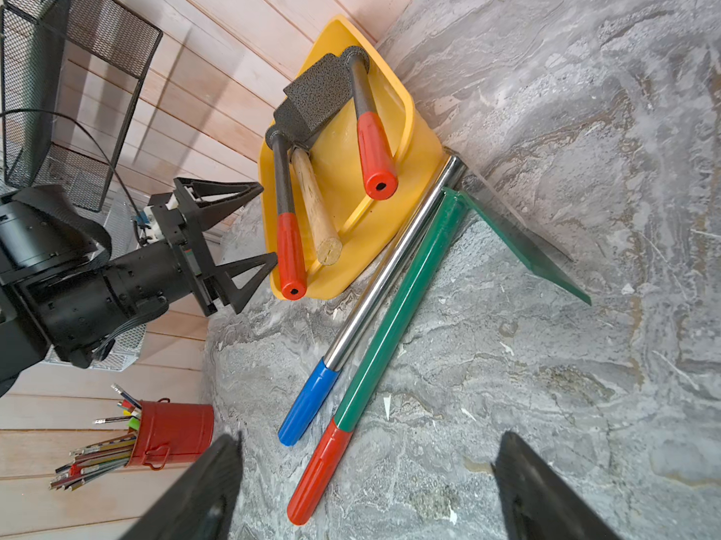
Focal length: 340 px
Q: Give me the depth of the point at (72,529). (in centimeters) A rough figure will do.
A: Maybe 59 cm.
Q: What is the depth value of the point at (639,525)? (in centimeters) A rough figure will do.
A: About 17 cm.
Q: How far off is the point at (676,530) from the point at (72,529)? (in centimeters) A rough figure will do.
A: About 83 cm apart.
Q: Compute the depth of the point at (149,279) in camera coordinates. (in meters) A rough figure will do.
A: 0.31 m.
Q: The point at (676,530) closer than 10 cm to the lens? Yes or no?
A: no
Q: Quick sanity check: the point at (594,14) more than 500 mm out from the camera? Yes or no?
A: no
